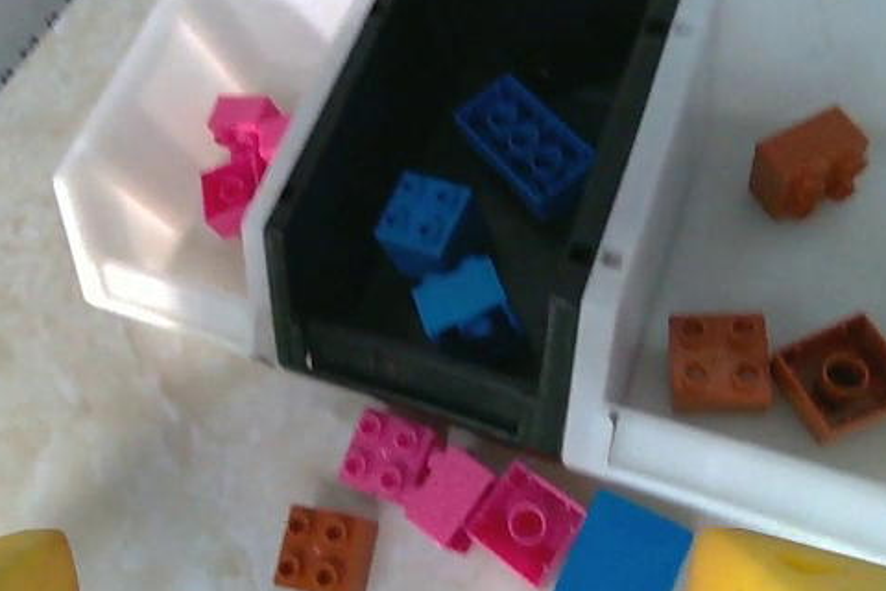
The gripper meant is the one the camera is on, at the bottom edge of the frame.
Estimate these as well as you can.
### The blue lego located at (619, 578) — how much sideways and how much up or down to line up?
right: 7.6 centimetres / down: 10.8 centimetres

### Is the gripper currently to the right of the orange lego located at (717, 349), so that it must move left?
nope

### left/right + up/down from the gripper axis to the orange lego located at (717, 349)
right: 11.8 centimetres / down: 5.6 centimetres

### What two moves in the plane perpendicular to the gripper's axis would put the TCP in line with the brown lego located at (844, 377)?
right: 15.6 centimetres / down: 5.8 centimetres

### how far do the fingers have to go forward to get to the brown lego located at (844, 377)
about 13.5 centimetres

